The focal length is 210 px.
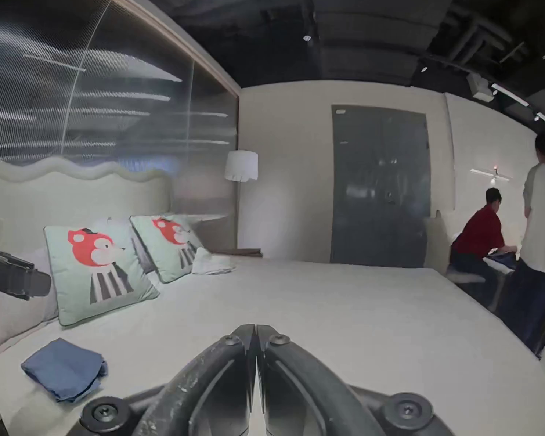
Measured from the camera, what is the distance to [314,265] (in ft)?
3.964

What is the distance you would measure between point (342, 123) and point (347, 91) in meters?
0.535

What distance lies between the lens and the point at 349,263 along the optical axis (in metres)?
2.706

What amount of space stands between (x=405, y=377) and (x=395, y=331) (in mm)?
201

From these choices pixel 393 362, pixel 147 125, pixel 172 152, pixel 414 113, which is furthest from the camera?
pixel 414 113

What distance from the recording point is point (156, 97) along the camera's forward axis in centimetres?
136.4

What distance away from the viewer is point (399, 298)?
717mm

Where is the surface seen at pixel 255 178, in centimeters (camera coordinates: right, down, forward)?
(-18.2, -44.0, 230.2)

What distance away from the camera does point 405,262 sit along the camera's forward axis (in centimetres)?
251.1

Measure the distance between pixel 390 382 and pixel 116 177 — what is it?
1.526 m

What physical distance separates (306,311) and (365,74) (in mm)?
3125

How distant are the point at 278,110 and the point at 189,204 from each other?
75.03 inches

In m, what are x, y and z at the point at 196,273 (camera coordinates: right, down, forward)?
(-0.388, 0.281, 0.992)

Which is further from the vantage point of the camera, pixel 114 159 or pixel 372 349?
pixel 114 159

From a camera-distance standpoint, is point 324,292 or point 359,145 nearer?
point 324,292

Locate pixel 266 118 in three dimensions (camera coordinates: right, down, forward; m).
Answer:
(-0.075, -1.462, 2.861)

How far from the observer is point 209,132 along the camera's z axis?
2.225 m

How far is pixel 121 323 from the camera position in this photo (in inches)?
18.71

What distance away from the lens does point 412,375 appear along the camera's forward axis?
1.012 feet

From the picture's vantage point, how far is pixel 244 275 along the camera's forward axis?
3.298ft

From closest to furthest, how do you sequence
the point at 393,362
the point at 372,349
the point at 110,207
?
the point at 393,362
the point at 372,349
the point at 110,207

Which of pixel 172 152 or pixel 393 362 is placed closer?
pixel 393 362

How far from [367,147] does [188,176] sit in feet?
7.404
